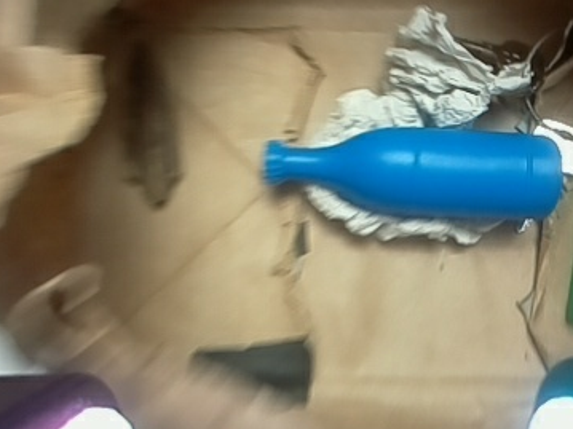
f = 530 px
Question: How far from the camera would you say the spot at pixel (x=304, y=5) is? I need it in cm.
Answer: Its depth is about 23.7 centimetres.

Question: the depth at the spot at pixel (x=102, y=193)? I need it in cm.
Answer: Roughly 22.6 centimetres.

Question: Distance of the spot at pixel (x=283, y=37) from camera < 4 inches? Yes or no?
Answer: No

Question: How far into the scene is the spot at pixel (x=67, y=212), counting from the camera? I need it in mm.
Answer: 221 millimetres from the camera.

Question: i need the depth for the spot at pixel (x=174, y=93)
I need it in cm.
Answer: I'd say 23.3 centimetres.

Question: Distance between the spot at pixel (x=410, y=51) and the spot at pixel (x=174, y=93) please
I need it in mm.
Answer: My estimate is 102 millimetres.

